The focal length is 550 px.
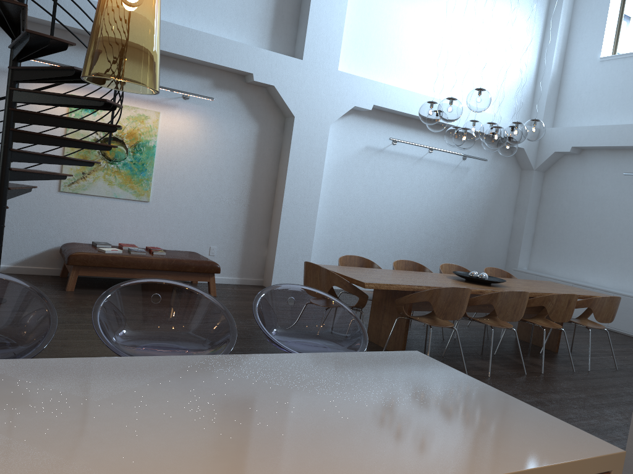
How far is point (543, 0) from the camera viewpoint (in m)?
10.4

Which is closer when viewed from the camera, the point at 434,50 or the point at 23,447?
the point at 23,447

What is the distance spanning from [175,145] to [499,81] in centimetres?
620

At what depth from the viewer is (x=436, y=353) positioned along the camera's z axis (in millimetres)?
5718

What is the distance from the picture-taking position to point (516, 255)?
10.7 metres

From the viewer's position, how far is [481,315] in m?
8.43

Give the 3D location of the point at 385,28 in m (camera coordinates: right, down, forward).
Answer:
(1.11, -3.36, 8.79)

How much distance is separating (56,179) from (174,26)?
247 centimetres

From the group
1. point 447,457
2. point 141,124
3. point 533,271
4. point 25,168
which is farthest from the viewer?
point 533,271

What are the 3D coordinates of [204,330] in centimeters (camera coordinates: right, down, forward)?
(-45, 38, 221)

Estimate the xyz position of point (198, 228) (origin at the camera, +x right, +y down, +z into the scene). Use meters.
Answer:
(-1.66, -0.12, 7.72)

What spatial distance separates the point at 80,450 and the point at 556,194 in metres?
10.6

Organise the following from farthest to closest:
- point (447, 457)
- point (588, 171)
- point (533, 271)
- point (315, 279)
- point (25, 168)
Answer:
point (533, 271), point (588, 171), point (25, 168), point (315, 279), point (447, 457)

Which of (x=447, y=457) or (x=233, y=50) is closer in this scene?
(x=447, y=457)

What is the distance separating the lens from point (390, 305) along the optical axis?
5.62 meters

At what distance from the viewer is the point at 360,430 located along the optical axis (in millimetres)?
1405

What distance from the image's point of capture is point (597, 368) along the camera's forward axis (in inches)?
239

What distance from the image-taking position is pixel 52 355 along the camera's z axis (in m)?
4.06

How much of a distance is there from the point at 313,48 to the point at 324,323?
6168mm

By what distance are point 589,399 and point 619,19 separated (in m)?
7.96

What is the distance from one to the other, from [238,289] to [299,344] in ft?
17.7

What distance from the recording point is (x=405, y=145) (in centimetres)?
930
